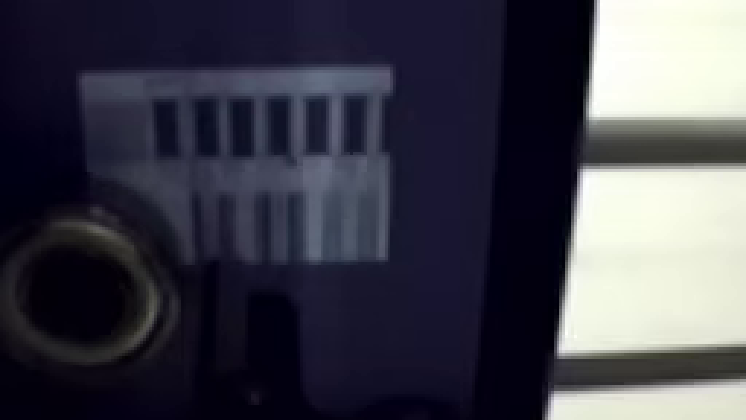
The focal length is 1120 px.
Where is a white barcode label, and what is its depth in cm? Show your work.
Pixel: (249, 147)
Edge pixels: (88, 166), (389, 166)
Span in the image = 389 − 88 = 301 px
True span ≈ 4.9 cm
Distance = focal length × true span ÷ span in the image = 1120 × 4.9 ÷ 301 = 18.2 cm
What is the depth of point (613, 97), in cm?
18.5
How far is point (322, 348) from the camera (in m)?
0.201
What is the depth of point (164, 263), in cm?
18.6
